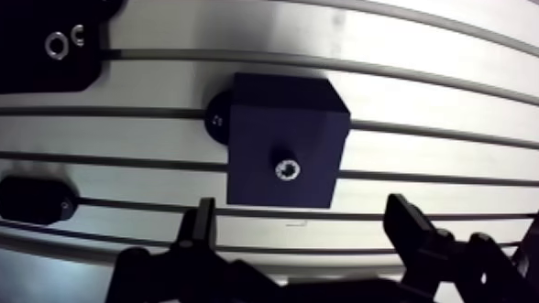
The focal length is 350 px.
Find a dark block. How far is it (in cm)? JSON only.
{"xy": [261, 109], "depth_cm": 20.8}
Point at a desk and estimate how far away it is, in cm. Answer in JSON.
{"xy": [458, 100], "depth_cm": 27.0}
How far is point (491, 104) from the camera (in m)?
0.269
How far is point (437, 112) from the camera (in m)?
0.276
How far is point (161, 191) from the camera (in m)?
0.328
